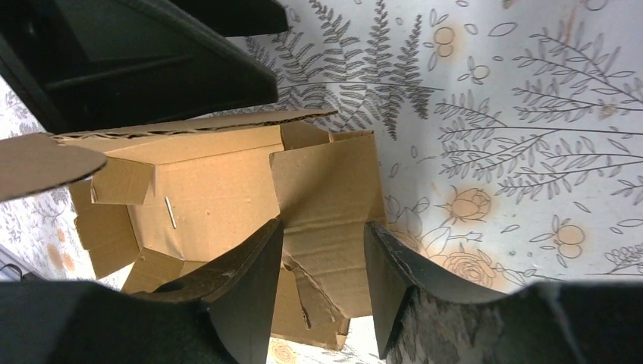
<question>Give the straight-line distance between the box at (202, 176) and the tool tip.
A: 8 cm B: 14 cm</question>
<answer>B</answer>
